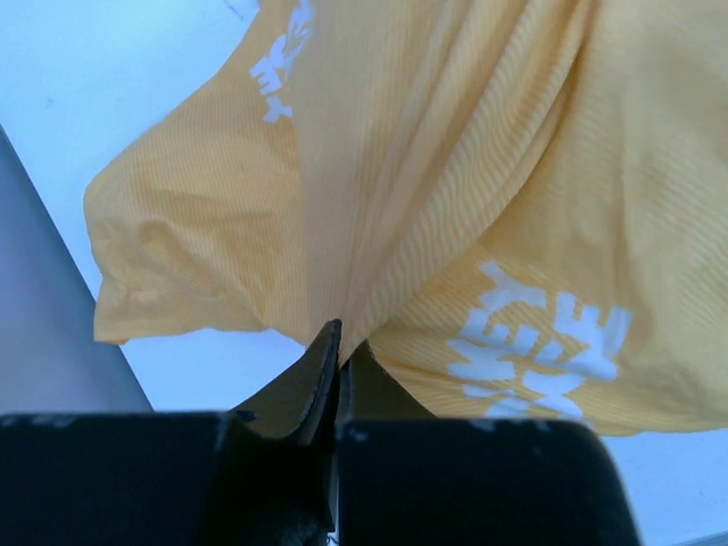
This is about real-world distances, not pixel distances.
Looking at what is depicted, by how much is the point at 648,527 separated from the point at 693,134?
0.33 meters

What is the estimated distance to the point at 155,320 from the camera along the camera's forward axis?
12.83 inches

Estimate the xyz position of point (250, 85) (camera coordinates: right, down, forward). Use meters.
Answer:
(-0.070, -0.121, 0.280)

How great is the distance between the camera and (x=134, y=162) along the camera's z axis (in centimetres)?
28.1

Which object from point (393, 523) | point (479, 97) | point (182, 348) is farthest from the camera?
point (182, 348)

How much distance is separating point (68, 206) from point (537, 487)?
0.39 metres

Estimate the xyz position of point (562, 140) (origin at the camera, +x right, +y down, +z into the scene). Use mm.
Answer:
(89, -61, 196)

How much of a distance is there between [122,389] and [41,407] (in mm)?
67

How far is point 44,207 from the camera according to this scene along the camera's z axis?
13.43 inches

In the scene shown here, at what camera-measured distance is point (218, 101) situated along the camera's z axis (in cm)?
28.7

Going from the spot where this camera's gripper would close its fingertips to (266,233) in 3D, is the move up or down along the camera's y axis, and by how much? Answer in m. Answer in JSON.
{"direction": "up", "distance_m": 0.044}

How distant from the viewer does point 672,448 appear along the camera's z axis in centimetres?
34.3

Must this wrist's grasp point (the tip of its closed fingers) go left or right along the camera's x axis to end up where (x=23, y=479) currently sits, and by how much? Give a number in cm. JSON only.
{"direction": "left", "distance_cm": 1.8}

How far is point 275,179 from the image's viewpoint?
0.898 feet

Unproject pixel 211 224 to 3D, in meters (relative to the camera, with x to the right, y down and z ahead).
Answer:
(-0.093, -0.033, 0.275)

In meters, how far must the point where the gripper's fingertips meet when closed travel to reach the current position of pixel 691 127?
0.17

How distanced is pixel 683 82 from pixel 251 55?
23.3cm

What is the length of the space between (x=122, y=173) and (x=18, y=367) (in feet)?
0.51

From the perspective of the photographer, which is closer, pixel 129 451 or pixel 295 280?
pixel 129 451

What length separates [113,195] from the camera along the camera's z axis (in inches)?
10.95

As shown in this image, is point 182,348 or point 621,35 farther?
point 182,348

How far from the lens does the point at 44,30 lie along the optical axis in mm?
307

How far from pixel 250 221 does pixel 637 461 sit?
1.131ft

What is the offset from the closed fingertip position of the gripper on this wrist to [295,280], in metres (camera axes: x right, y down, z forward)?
(-0.035, -0.016, 0.121)

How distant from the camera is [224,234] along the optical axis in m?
0.28

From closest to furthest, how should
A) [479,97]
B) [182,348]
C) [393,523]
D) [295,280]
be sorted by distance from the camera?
[393,523]
[479,97]
[295,280]
[182,348]
